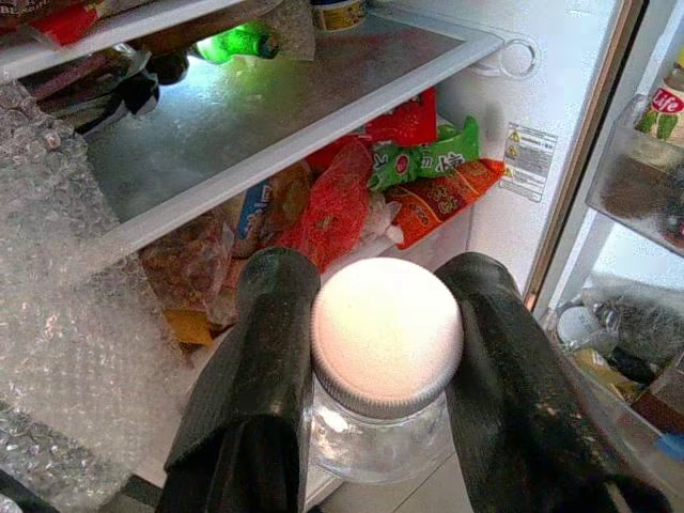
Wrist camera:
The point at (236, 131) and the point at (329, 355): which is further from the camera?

The point at (236, 131)

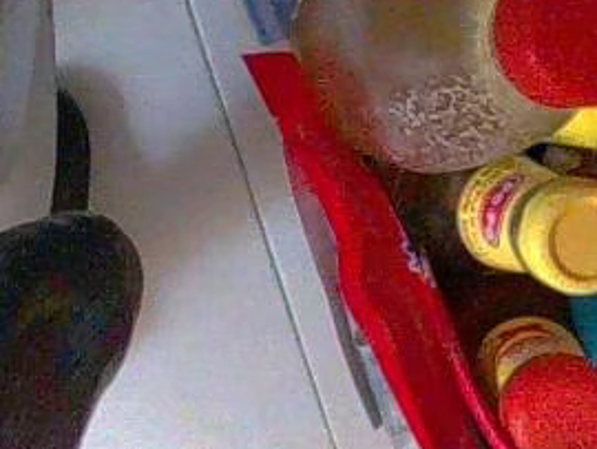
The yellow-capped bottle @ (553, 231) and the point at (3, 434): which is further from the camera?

The yellow-capped bottle @ (553, 231)

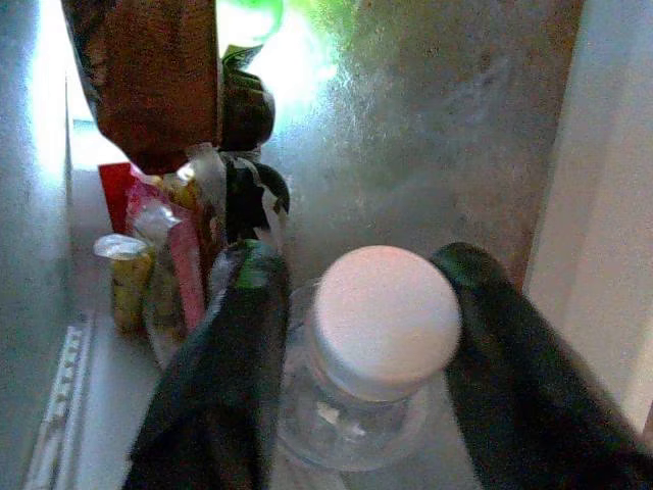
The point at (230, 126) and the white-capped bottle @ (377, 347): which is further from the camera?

The point at (230, 126)

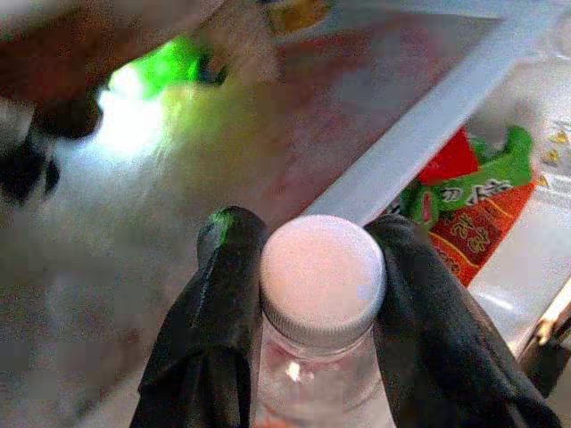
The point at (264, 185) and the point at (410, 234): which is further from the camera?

The point at (264, 185)

